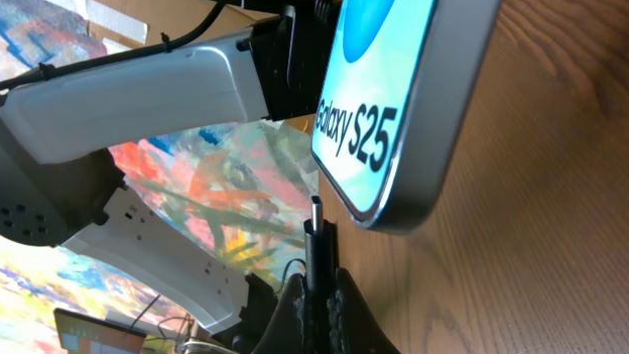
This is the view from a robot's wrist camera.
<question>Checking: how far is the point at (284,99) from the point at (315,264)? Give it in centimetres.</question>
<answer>15.8 centimetres</answer>
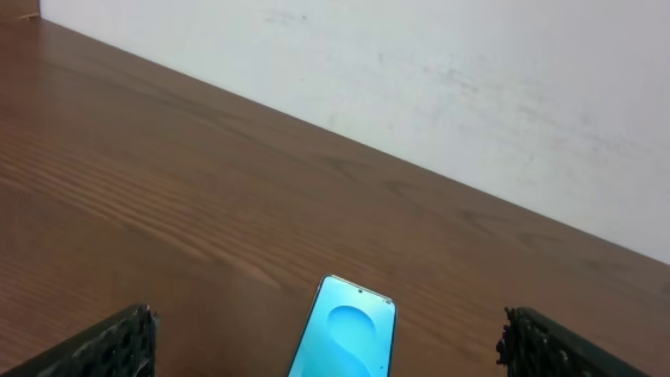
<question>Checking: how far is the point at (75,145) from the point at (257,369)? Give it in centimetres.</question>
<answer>28.8 centimetres</answer>
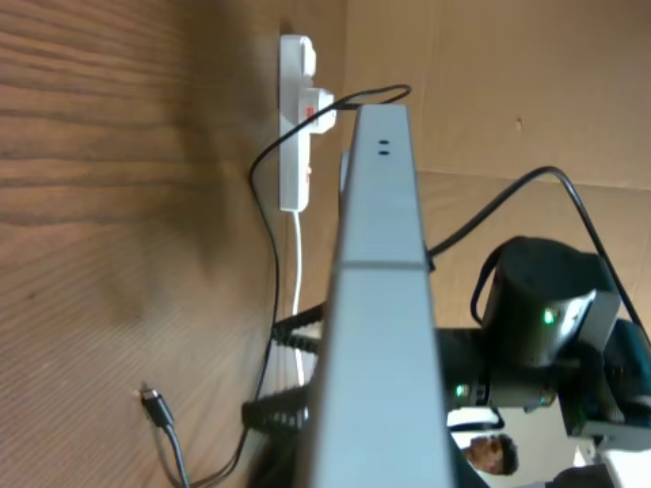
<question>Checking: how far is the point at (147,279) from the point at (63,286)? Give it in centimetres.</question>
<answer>7.0 centimetres</answer>
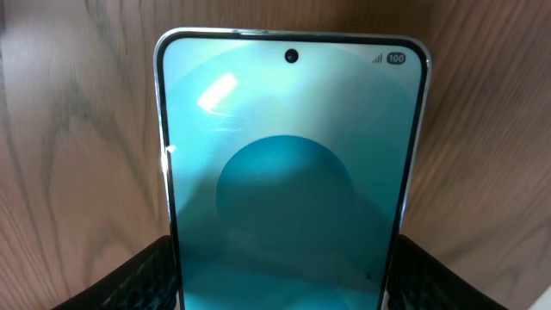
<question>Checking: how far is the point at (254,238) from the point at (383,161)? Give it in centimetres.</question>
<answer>4.4 centimetres</answer>
